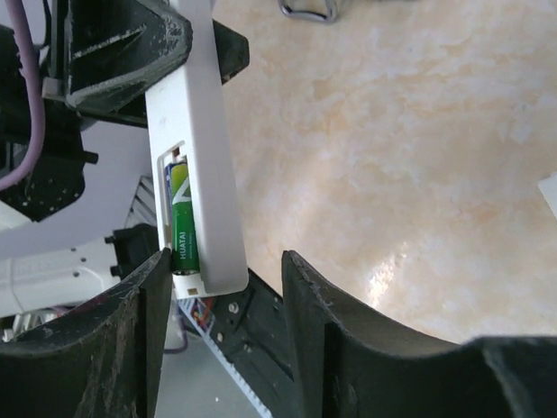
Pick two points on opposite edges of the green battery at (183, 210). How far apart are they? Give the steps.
Physical size ≈ 4.5 cm
Endpoints: (182, 162), (186, 274)
Size in pixels = √((186 − 182)² + (274 − 162)²) = 112 px
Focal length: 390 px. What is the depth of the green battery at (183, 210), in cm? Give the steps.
Depth = focal length × physical size / size in pixels = 390 × 4.5 / 112 = 15.7 cm
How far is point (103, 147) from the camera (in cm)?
73.0
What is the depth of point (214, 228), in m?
0.148
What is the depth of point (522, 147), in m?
0.298
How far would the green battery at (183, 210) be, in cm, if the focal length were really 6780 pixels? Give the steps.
Depth = focal length × physical size / size in pixels = 6780 × 4.5 / 112 = 272.4 cm
